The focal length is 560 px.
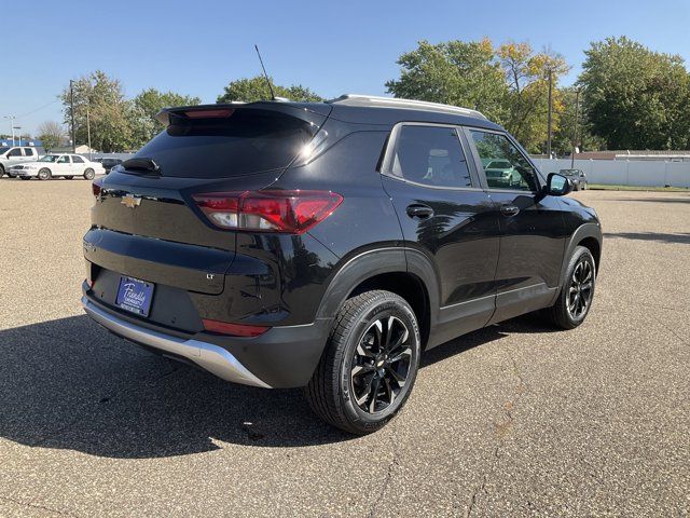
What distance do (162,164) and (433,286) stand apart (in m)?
1.73

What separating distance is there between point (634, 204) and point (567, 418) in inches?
899

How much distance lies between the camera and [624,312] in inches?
230

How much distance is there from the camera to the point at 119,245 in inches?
125

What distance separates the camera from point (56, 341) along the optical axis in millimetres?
4496

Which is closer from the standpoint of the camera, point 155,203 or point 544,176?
point 155,203

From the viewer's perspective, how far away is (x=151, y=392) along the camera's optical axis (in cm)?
362

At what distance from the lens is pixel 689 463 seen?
9.51ft

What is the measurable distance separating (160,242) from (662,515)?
8.90 ft

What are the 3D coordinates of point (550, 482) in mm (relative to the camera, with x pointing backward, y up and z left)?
(-2709, -1085, -996)

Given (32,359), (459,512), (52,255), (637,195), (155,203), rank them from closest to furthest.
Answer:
(459,512) → (155,203) → (32,359) → (52,255) → (637,195)

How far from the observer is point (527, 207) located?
425 cm

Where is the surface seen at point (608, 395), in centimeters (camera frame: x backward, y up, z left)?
(-372, -91, -176)

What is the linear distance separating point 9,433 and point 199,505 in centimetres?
132

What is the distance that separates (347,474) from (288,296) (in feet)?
3.07

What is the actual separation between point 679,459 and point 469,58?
69.6 meters

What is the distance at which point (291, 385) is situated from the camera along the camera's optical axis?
110 inches

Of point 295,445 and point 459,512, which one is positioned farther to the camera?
point 295,445

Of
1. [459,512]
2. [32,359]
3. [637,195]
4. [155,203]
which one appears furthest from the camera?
[637,195]

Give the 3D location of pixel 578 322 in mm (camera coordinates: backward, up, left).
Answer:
(-5227, -590, -2185)

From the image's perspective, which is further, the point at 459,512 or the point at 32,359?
the point at 32,359

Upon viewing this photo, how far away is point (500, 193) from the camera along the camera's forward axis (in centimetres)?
402

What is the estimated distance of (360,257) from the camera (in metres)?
2.89
